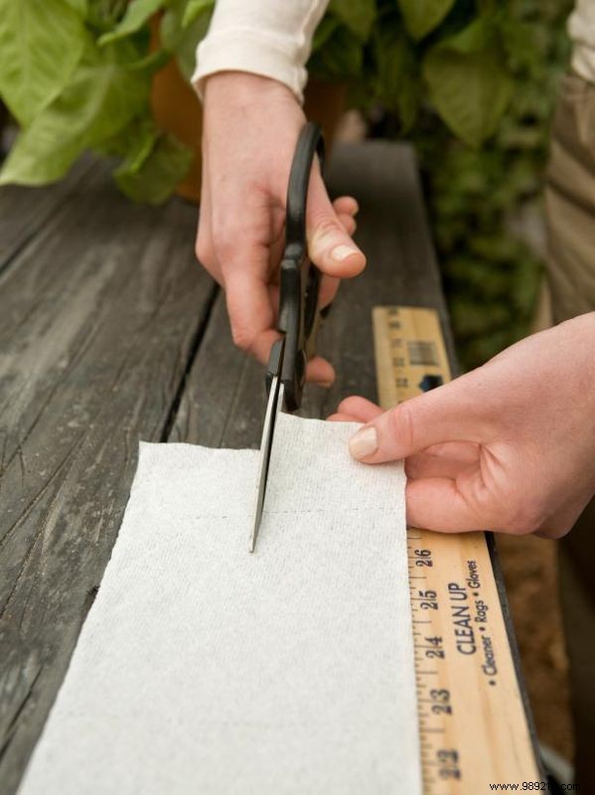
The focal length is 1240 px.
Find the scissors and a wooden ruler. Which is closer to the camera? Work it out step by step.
Scissors: at (291, 307), depth ~ 60.5 cm
Wooden ruler: at (452, 608), depth ~ 54.5 cm
Comparison: 54.5 < 60.5
Answer: wooden ruler
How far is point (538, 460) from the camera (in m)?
0.572
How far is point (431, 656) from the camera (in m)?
0.523
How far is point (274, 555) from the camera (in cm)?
56.0
